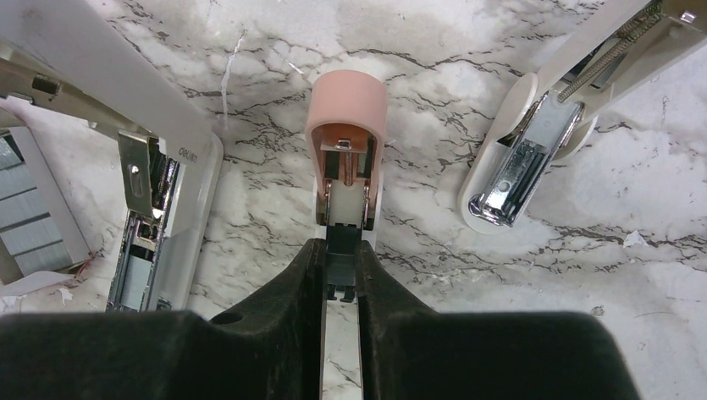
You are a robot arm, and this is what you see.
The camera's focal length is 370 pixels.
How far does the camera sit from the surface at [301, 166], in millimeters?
167 mm
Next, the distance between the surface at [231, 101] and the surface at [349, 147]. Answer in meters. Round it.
0.09 m
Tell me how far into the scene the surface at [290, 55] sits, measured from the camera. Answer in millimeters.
157 mm
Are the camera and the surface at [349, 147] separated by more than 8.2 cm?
yep
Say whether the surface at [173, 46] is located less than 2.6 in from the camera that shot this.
nope
